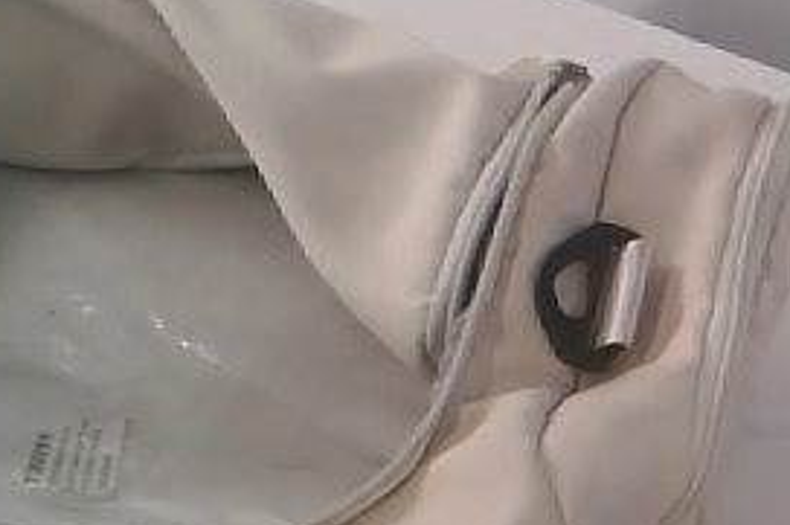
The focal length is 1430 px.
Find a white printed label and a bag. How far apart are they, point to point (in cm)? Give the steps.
White printed label: pixel (74, 459), depth ≈ 46.6 cm
Bag: pixel (216, 378), depth ≈ 50.5 cm
Difference across the image ≈ 4.5 cm
Depth difference = 50.5 - 46.6 = 3.9 cm
Straight-line distance = √(difference across the image² + depth difference²) = √(4.5² + 3.9²) = 6.0 cm
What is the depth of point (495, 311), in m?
0.430
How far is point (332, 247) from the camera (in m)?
0.463
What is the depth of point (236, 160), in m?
0.562
